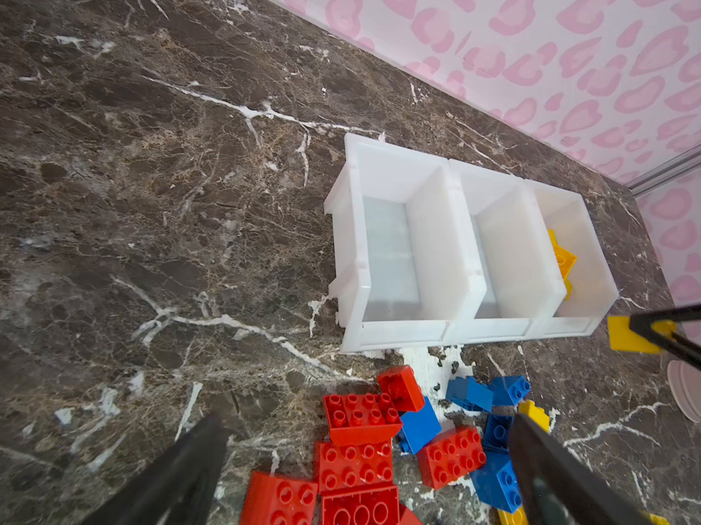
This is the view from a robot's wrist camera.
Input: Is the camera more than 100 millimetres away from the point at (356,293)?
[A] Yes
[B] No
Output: [A] Yes
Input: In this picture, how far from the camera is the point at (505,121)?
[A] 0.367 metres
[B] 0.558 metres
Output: [B] 0.558 metres
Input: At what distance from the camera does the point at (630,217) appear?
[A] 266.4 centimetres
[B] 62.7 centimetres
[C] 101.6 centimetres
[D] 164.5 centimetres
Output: [B] 62.7 centimetres
